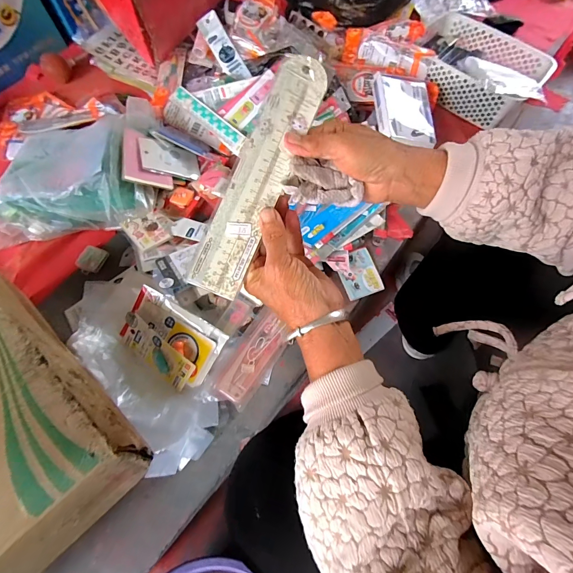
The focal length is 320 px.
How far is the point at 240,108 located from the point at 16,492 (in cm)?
68.4

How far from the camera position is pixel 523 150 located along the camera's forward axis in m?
0.258

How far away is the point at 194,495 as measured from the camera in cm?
46.9

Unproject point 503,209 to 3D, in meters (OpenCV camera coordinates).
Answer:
(0.185, -0.066, 0.269)

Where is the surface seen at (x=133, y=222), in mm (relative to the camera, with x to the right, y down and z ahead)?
(-272, -114, 561)

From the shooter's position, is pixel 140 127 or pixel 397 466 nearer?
pixel 397 466

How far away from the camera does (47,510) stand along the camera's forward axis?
299 mm

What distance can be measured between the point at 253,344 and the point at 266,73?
0.553 meters

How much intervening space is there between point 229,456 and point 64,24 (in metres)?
1.102

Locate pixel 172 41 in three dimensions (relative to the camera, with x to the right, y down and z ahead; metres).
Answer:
(-0.270, -0.582, 0.742)

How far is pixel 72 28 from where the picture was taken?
0.818m

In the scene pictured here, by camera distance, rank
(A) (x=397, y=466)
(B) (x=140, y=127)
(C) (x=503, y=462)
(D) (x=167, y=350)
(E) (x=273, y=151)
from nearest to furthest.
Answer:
(C) (x=503, y=462) → (A) (x=397, y=466) → (E) (x=273, y=151) → (D) (x=167, y=350) → (B) (x=140, y=127)

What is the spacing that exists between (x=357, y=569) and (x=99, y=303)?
1.678 ft

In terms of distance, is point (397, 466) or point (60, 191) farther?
point (60, 191)

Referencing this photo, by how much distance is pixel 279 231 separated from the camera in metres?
0.267

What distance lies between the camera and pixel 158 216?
0.596 m

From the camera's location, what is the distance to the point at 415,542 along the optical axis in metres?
0.197

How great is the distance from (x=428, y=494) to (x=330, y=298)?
0.146 metres

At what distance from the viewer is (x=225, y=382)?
1.650ft

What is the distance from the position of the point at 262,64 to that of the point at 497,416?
74.9 cm

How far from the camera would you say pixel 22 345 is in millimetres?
371

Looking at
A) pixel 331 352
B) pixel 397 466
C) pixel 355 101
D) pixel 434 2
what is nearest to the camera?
pixel 397 466

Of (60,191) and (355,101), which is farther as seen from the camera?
(355,101)
